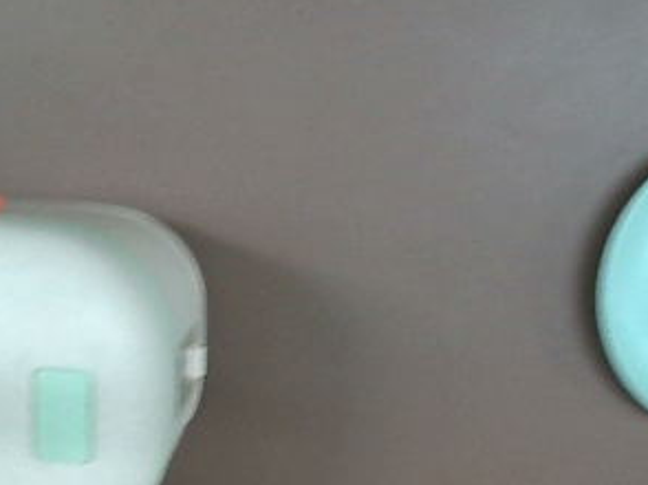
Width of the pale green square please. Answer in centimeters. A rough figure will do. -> About 3 cm across.
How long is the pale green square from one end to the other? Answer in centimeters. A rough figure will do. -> It's about 4 cm long.
